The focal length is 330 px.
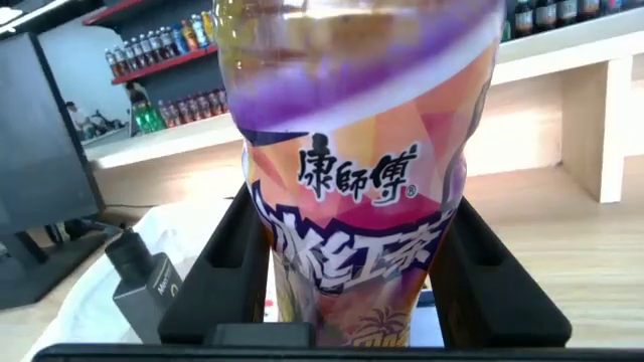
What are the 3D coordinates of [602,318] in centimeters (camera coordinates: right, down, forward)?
(24.3, 11.7, 28.3)

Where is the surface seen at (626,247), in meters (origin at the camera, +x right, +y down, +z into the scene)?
(0.316, 0.067, 0.338)

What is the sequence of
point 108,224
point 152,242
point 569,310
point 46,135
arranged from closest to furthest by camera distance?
point 569,310
point 152,242
point 46,135
point 108,224

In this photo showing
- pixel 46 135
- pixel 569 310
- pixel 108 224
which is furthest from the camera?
pixel 108 224

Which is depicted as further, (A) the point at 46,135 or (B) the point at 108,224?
(B) the point at 108,224

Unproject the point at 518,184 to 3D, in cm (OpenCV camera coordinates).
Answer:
(27.9, 0.3, 46.2)

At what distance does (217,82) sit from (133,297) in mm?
2027

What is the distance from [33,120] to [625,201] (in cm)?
83.0

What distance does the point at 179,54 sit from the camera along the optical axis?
1.95 metres

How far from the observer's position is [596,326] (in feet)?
0.91

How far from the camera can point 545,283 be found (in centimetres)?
32.8

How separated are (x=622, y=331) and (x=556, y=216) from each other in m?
0.16

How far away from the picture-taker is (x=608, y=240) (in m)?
0.35

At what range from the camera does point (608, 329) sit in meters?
0.27

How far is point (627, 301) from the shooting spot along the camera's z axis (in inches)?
11.42

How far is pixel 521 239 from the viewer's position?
1.274 ft

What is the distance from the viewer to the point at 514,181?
46.5cm

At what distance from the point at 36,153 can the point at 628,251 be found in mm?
797

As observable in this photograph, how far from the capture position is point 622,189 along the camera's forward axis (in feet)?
1.34

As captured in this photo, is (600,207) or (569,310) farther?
(600,207)

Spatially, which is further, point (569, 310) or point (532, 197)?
point (532, 197)

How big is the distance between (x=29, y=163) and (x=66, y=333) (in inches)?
14.21

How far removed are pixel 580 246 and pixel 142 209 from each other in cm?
71.1
